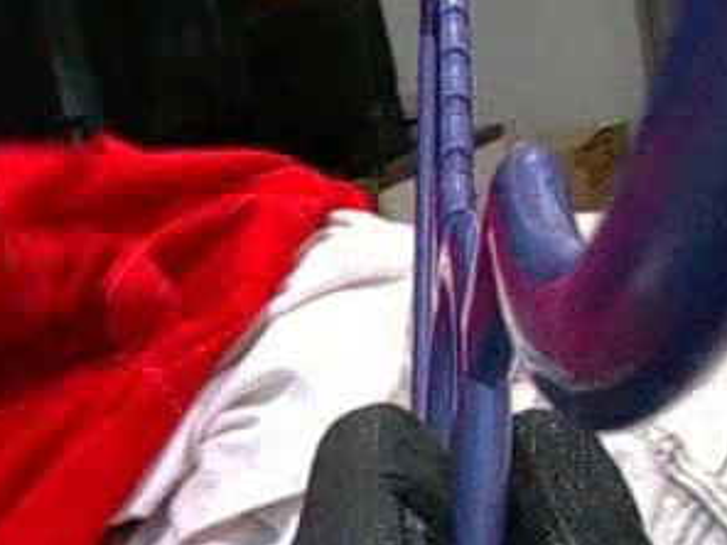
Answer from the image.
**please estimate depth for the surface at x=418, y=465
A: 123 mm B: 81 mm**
B

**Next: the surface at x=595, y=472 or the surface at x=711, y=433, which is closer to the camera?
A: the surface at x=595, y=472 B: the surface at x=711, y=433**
A

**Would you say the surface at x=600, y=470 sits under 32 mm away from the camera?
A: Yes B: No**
B

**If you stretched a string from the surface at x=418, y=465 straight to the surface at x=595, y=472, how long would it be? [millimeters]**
14 mm

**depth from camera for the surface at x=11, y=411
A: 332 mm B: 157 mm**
A

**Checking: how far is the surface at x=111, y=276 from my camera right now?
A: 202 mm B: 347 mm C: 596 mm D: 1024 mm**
B

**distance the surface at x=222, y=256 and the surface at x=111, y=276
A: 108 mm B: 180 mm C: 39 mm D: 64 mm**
C

